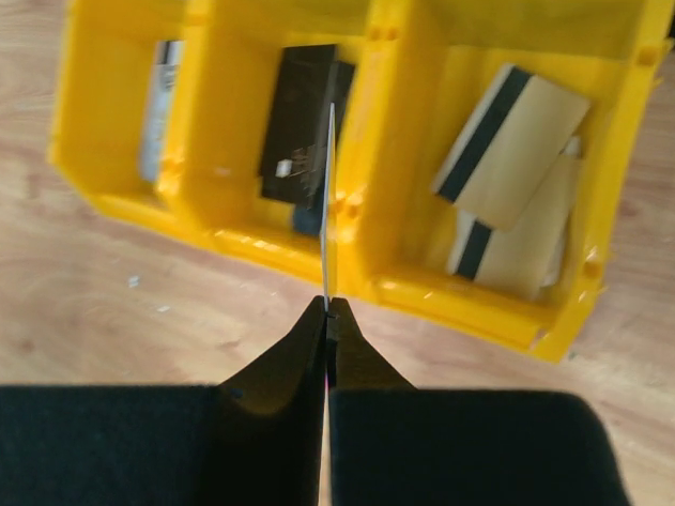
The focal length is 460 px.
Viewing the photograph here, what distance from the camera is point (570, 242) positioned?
24.4 cm

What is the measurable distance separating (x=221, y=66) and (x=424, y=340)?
0.216 m

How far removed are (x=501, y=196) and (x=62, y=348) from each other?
43.4 centimetres

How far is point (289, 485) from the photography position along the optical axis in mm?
61

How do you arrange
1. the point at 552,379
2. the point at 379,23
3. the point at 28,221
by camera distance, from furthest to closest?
the point at 28,221, the point at 552,379, the point at 379,23

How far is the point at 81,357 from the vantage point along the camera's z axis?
44.7 centimetres

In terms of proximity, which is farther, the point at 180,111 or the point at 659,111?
the point at 180,111

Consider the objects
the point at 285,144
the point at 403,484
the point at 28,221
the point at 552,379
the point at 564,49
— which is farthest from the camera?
the point at 28,221

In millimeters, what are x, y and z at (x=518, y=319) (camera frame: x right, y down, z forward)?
(94, 34, 236)

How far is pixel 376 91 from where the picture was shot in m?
0.225

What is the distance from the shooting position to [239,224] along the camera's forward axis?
0.329 metres

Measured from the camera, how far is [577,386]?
262 mm

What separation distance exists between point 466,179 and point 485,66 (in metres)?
0.069

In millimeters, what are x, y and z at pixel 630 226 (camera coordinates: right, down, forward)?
(162, -15, 247)

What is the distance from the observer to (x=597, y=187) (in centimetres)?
18.8

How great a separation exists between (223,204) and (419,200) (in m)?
0.135

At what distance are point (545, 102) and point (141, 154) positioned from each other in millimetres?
312

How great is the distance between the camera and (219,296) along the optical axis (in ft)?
1.219

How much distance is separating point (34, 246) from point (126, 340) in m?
0.154

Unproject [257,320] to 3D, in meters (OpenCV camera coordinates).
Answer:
(-0.061, 0.052, 0.357)

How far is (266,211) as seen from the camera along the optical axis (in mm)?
343

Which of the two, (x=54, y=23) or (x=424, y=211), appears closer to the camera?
(x=424, y=211)

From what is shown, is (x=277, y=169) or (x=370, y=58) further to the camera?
(x=277, y=169)
